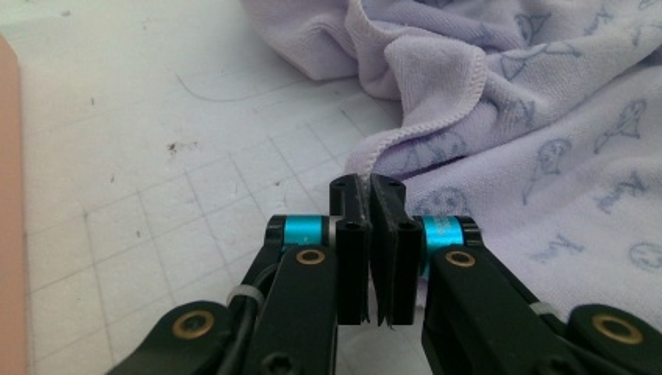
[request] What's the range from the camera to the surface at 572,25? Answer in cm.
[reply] 17.9 cm
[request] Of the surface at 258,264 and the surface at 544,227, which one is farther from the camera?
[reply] The surface at 544,227
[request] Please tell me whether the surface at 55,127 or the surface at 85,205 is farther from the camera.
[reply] The surface at 55,127
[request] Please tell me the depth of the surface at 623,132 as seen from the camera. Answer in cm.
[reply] 15.3 cm
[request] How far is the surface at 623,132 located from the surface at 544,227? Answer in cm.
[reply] 7.8 cm
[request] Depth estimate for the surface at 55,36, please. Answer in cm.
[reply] 20.2 cm
